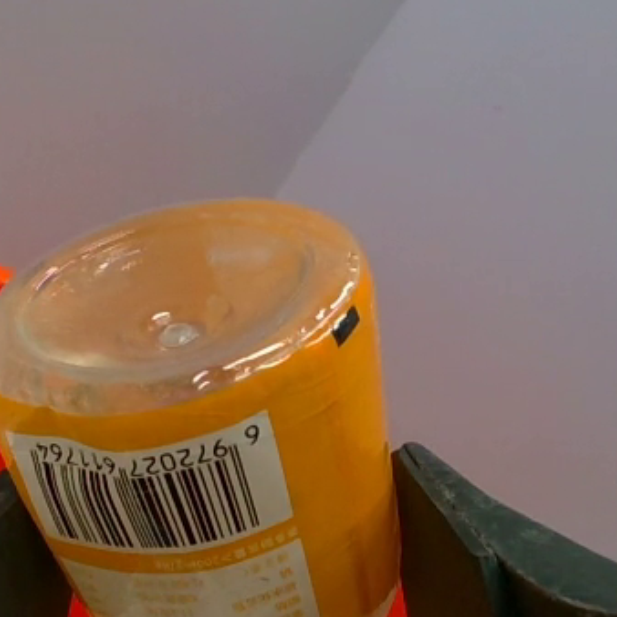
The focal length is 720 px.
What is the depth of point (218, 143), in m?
0.536
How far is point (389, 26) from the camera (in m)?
0.557
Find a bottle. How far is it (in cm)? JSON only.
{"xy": [177, 376], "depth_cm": 9.0}
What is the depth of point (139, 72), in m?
0.452
